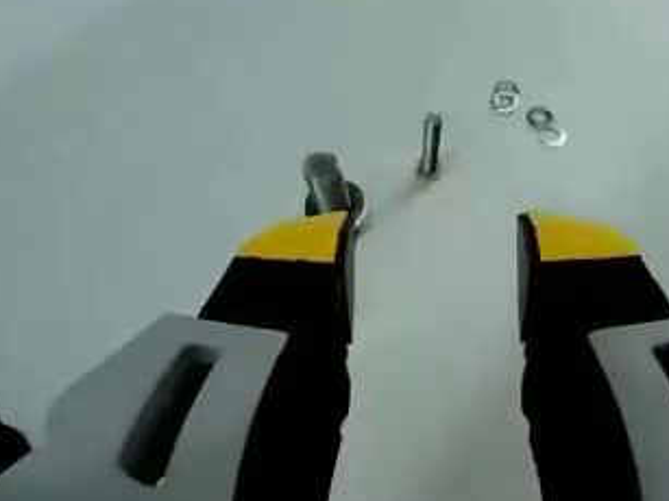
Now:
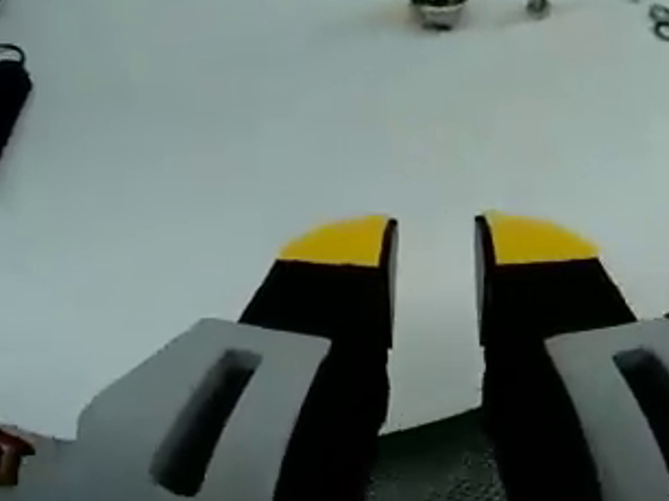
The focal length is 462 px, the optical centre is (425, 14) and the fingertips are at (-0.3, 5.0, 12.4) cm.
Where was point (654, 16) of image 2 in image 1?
[534, 123]
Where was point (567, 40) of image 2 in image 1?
[466, 197]
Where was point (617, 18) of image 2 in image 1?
[501, 144]
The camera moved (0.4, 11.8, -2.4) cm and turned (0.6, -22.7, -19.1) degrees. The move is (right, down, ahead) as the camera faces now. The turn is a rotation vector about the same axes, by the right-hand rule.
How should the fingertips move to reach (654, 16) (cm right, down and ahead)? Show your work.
Match in image 1: (534, 123)
Lens distortion: significant, but it mostly cancels in the depth
Corrected for the turn = (534, 123) rotated by (-0.6, 22.7, 19.1) degrees = (701, 217)
Shift in y = 217 - 16 = 201 px
Pixels from centre = 217 - 14 = 203 px
Depth = (focal length · move down - pixels from centre · move ahead) / shift = (462 · 11.8 - 203 · (-2.4)) / 201 = (5451.6 - (-487.2)) / 201 = 5938.8 / 201 = 29.5 cm
Right of the camera ≈ 16.0 cm
Down from the camera ≈ 0.1 cm
From the fingertips = (right, down, depth) - fingertips = (16.0, 0.1, 29.5) - (-0.3, 5.0, 12.4) = (16.3, -4.9, 17.1) cm
Would closing now pinch that exact spot? no
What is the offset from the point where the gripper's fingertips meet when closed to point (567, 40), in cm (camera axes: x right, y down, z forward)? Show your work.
Match in image 1: (466, 197)
Lens distortion: small
Corrected for the turn = (466, 197) rotated by (-0.6, 22.7, 19.1) degrees = (591, 256)
Shift in y = 256 - 40 = 216 px
Pixels from centre = 256 - 14 = 242 px
Depth = (focal length · move down - pixels from centre · move ahead) / shift = (462 · 11.8 - 242 · (-2.4)) / 216 = (5451.6 - (-580.8)) / 216 = 6032.4 / 216 = 27.9 cm
Right of the camera ≈ 8.9 cm
Down from the camera ≈ 1.6 cm
From the fingertips = (right, down, depth) - fingertips = (8.9, 1.6, 27.9) - (-0.3, 5.0, 12.4) = (9.2, -3.4, 15.5) cm
Would closing now pinch that exact spot? no
